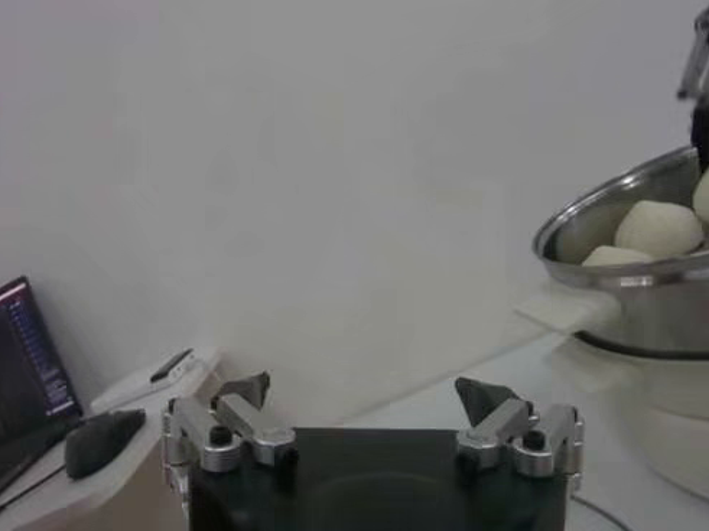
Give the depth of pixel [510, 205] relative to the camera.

69.1 centimeters

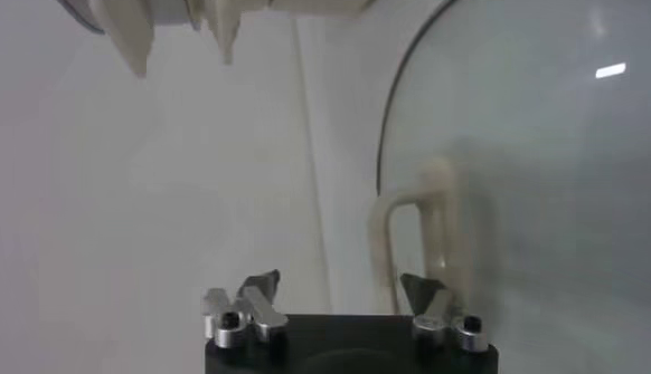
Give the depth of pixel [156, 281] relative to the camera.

55.2 centimeters

